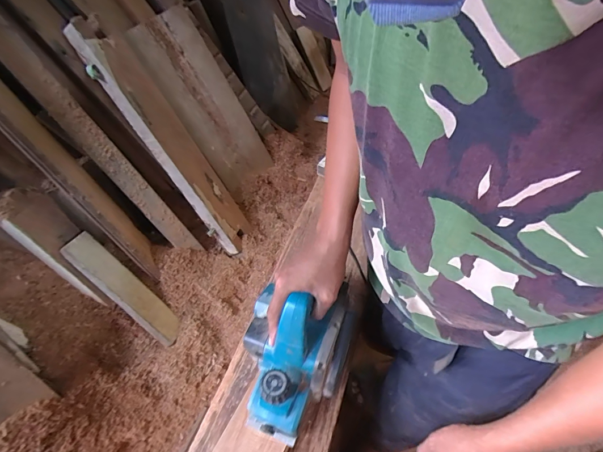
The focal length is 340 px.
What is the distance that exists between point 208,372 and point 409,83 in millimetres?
1068

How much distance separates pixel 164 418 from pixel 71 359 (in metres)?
0.317

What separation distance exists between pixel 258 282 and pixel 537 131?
1080 millimetres

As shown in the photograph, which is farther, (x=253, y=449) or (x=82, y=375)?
(x=82, y=375)

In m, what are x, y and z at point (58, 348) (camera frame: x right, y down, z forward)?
(-0.708, 0.358, 0.967)

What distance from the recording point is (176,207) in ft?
3.849

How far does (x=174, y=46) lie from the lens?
112.0 cm

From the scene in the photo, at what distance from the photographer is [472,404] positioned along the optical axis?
1.593ft

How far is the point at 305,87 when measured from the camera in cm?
210.6

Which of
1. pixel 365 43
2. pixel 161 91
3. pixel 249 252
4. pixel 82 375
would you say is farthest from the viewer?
pixel 249 252

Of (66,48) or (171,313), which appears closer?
(66,48)

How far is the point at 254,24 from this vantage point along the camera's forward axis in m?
1.605

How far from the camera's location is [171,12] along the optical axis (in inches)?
44.12

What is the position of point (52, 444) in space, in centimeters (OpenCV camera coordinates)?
(-63.6, 55.9, 83.8)

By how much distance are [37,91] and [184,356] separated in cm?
81.7

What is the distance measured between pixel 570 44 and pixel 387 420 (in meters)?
0.634

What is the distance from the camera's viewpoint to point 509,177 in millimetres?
212

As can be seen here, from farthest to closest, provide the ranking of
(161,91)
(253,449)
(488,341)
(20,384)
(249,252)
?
1. (249,252)
2. (161,91)
3. (20,384)
4. (253,449)
5. (488,341)

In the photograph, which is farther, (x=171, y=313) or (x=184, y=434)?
(x=171, y=313)

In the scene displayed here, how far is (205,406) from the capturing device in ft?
3.304

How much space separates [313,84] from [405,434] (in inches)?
79.28

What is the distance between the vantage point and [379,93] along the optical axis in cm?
26.1

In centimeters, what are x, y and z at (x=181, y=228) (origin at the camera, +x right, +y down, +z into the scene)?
(-41.4, 1.1, 116.2)
